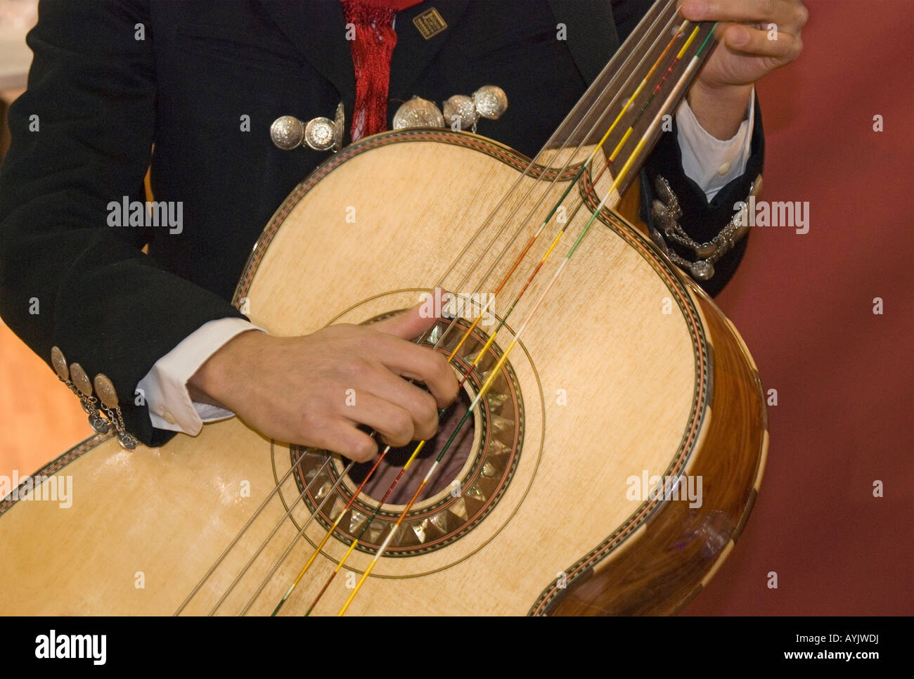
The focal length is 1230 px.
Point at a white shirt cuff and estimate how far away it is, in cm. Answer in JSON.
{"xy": [182, 370], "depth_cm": 92.5}
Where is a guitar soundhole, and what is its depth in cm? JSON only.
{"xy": [451, 479], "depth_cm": 93.5}
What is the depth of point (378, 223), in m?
0.985
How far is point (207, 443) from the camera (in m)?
0.955
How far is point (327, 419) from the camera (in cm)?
88.5
